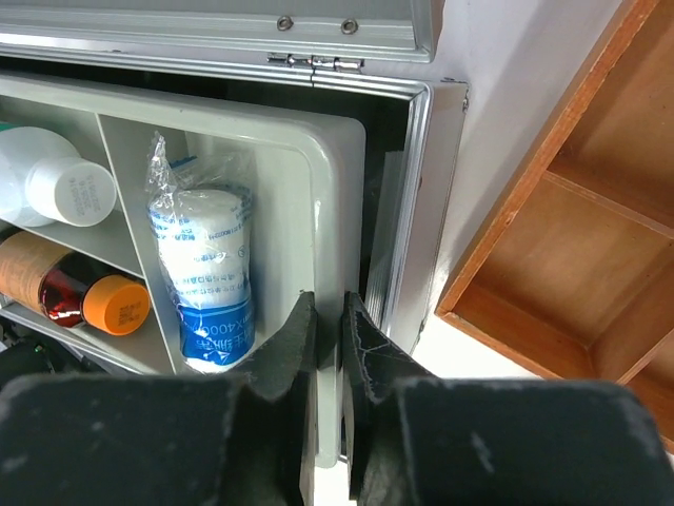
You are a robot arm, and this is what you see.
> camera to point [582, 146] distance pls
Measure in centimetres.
about 20.0 cm
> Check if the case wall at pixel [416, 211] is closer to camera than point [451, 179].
yes
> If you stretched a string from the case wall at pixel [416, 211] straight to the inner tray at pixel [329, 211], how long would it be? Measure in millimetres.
about 46 mm
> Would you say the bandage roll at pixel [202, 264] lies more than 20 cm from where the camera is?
no
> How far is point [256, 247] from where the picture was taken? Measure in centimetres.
about 17.7 cm
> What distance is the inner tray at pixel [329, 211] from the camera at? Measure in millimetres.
about 109 mm
